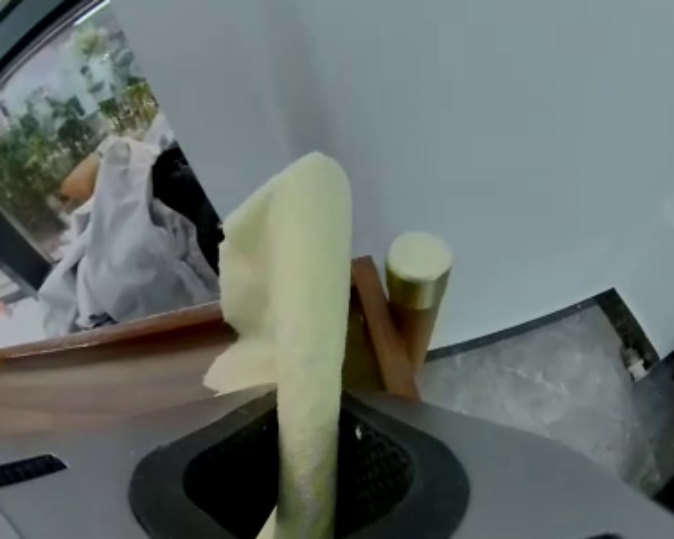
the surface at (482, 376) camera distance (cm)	71.2
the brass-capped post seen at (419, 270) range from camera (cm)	9.3
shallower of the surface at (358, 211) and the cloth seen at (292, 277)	cloth seen at (292, 277)
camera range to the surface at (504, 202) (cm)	35.3
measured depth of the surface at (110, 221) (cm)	28.9
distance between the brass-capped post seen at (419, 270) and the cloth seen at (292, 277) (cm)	4.4
